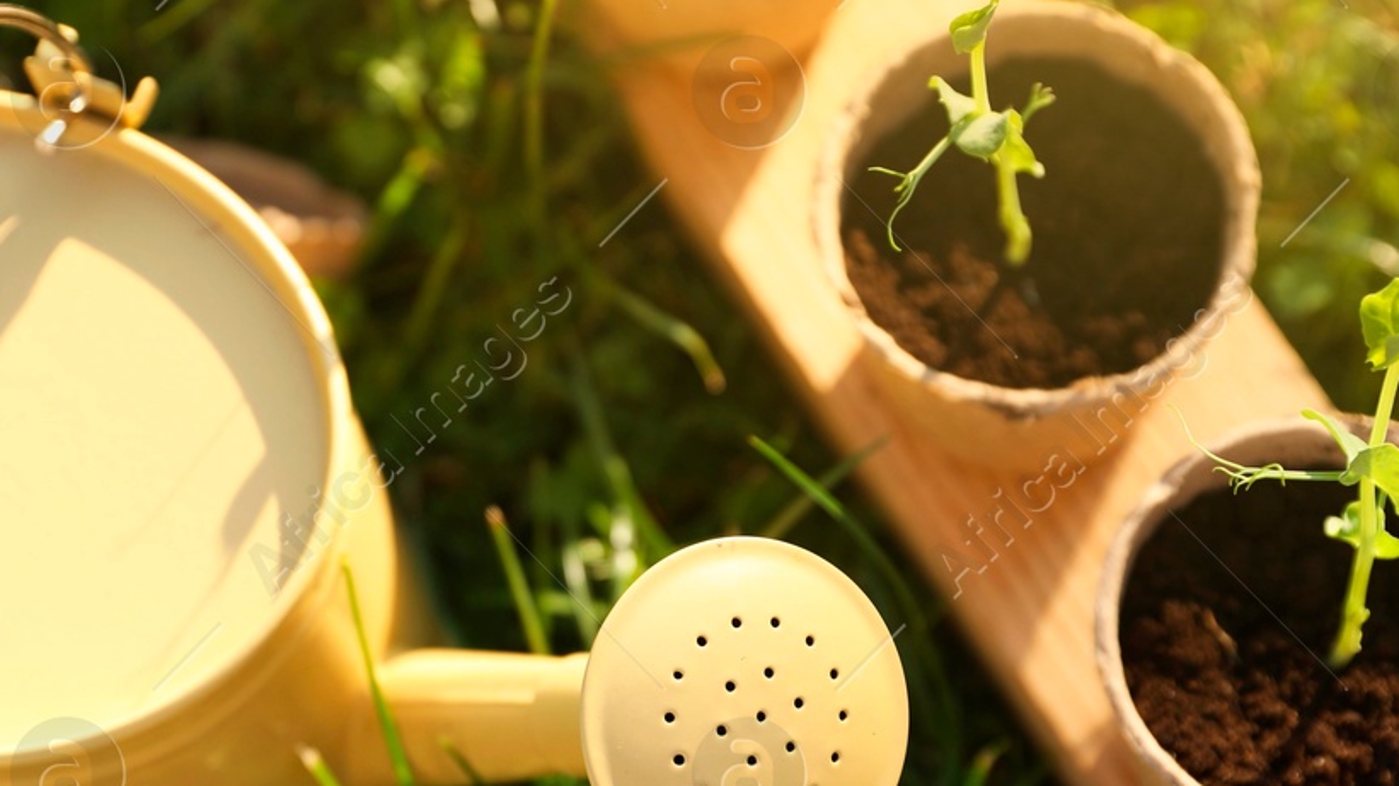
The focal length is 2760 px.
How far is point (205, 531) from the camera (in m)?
0.510
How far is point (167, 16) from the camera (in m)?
0.702
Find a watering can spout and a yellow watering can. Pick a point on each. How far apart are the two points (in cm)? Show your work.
Watering can spout: at (689, 716), depth ≈ 47.1 cm
Yellow watering can: at (75, 529), depth ≈ 51.1 cm
Offset across the image ≈ 11.4 cm
Depth offset = 51.1 - 47.1 = 4.0 cm
Straight-line distance = √(offset across the image² + depth offset²) = √(11.4² + 4.0²) = 12.1 cm
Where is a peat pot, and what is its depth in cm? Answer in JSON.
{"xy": [1089, 256], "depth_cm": 55.9}
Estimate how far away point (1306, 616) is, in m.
0.538
